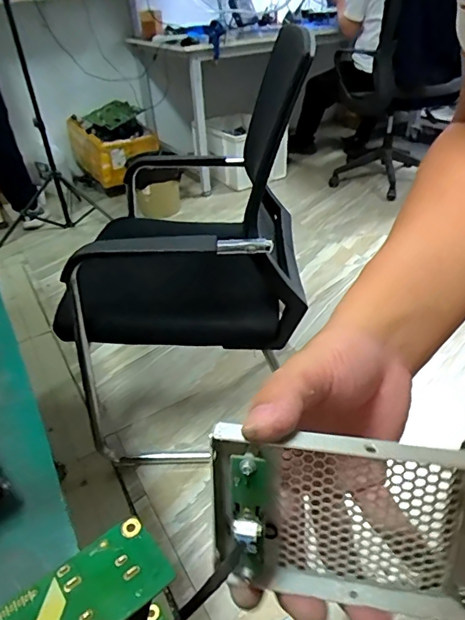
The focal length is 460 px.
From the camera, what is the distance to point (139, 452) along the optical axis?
115.2 cm

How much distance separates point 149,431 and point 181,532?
28.7 centimetres

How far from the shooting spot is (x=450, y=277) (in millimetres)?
285

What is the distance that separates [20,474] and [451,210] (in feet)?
1.05

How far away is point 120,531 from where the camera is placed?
172 mm

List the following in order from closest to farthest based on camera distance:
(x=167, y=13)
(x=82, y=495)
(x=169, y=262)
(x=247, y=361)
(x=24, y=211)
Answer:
(x=169, y=262) < (x=82, y=495) < (x=247, y=361) < (x=24, y=211) < (x=167, y=13)

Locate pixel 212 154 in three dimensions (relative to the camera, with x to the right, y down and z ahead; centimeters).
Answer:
(-11.0, -86.2, 253.2)

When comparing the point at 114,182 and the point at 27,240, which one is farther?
the point at 114,182

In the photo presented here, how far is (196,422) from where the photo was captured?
1.25 m

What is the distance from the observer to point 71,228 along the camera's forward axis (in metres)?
2.23

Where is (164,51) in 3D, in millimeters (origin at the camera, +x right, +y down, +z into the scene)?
(-323, -1224, 2164)

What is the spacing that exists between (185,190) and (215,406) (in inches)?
59.22

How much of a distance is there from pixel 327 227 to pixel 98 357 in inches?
50.49

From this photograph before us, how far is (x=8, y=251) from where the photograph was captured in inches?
77.76

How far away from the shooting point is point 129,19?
87.62 inches

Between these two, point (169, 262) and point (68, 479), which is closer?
point (169, 262)

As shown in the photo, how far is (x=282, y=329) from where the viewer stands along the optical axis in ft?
3.05

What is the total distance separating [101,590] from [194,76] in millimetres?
2333

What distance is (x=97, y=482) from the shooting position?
1.12 m

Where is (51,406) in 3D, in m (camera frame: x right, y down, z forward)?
(-0.506, 0.269, 1.276)

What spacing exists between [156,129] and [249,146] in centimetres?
164.9

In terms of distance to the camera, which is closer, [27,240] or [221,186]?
[27,240]

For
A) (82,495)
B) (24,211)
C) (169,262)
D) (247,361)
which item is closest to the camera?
(169,262)
